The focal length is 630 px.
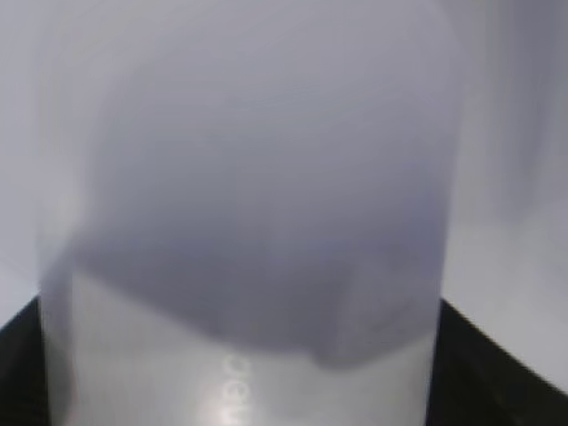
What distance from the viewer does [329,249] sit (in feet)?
0.315

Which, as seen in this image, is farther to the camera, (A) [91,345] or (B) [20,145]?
(B) [20,145]

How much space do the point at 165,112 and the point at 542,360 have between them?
0.178 m

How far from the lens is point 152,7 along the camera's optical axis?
0.281 ft

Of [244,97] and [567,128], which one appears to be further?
[567,128]

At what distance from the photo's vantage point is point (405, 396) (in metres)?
0.104

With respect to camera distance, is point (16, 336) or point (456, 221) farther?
point (456, 221)

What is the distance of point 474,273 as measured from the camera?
0.674 ft

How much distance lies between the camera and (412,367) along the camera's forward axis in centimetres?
10.3

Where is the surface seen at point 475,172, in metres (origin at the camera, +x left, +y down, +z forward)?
(-0.057, -0.012, 0.193)

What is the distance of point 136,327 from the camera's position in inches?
3.83

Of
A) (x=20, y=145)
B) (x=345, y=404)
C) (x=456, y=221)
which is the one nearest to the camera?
(x=345, y=404)

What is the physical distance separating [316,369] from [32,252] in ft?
0.360

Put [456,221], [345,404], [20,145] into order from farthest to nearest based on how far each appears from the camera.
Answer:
1. [456,221]
2. [20,145]
3. [345,404]

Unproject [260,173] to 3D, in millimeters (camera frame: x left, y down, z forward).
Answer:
(3, -6, 92)

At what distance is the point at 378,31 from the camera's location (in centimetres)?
8.9

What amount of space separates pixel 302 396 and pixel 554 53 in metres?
0.132

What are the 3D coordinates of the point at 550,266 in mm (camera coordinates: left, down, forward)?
(-83, 17, 207)

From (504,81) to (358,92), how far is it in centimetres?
10.9

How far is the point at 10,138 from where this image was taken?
0.166 metres

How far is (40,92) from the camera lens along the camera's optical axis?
163mm

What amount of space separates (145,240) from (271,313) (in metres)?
0.022

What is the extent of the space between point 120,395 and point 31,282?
9.3cm
